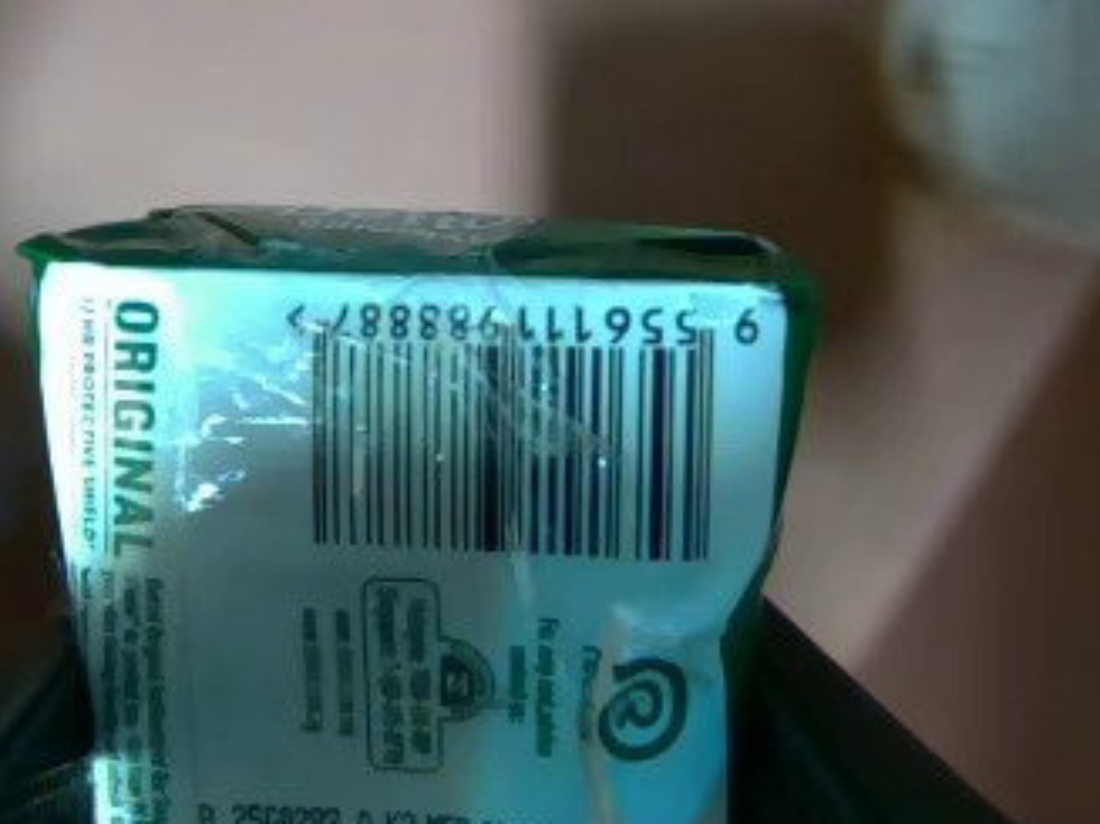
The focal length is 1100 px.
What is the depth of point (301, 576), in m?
0.072
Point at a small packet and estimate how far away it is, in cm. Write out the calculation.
Position in the image: (422, 422)
Endpoints: (65, 548), (772, 548)
Size in the image = 772 − 65 = 707 px
True size ≈ 4.7 cm
Distance = focal length × true size / size in the image = 1100 × 4.7 / 707 = 7.3 cm
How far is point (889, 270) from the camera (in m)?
0.171
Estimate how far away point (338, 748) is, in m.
0.074
